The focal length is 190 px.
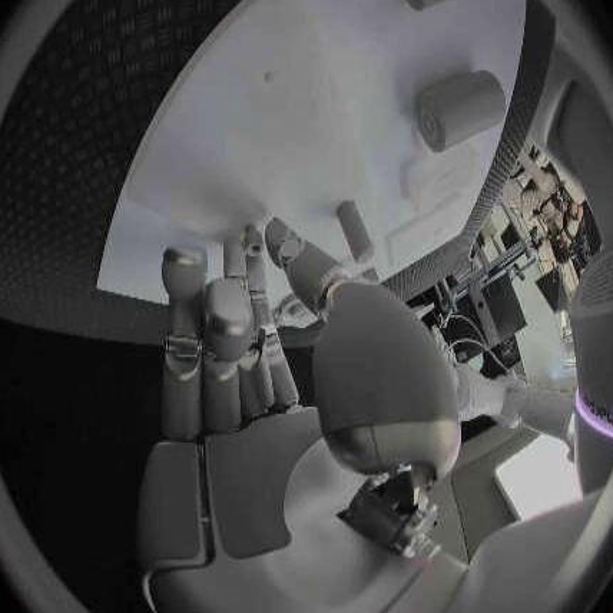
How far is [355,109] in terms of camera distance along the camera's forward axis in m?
0.087

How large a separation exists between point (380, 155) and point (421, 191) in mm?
80

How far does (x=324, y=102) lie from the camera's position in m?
0.077

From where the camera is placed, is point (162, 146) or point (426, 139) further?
point (426, 139)

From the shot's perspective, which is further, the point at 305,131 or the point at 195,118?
the point at 305,131

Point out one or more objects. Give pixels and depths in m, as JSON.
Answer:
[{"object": "short cylinder", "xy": [354, 229], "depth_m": 0.130}]

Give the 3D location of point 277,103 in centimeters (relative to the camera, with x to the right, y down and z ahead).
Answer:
(-1.4, -7.7, 7.1)

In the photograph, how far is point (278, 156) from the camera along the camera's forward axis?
0.309 ft

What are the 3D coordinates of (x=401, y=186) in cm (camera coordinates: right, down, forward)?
(9.0, -8.9, 15.4)

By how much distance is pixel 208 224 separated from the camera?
0.112m

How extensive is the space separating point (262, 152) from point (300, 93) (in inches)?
1.25

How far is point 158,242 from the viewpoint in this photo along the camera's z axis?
0.116 metres

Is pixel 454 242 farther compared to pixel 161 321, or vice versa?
pixel 454 242

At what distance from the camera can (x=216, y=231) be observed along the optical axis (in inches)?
4.72

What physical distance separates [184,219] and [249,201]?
1.70 inches

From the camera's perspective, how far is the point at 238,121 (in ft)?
0.233

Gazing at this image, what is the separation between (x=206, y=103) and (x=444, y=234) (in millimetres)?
355

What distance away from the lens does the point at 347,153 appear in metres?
0.108
